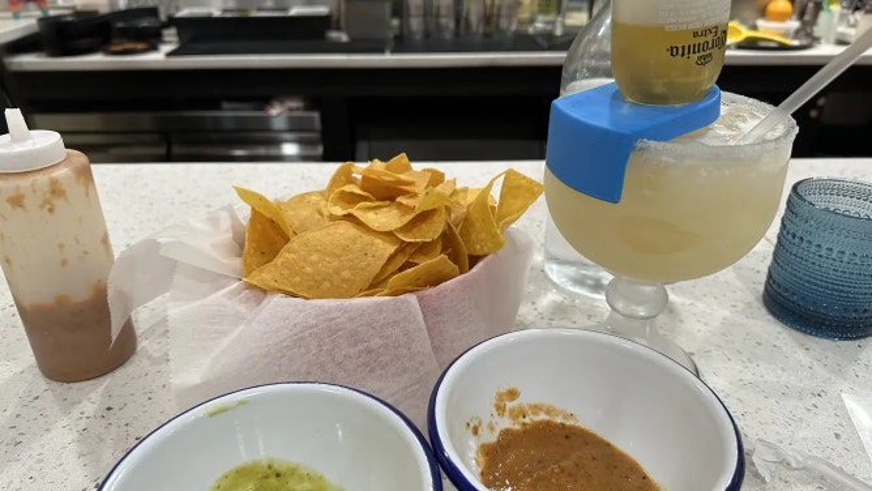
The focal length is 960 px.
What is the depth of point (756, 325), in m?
0.678
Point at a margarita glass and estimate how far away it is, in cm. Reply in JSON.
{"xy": [678, 213], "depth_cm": 55.8}
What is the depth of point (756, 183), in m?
0.560
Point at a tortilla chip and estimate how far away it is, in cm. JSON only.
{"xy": [327, 261], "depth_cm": 59.3}
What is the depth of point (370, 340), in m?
0.561
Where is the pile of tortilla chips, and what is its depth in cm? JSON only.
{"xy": [376, 230], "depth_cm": 61.3}
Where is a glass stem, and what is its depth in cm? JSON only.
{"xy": [635, 308], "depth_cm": 63.5}
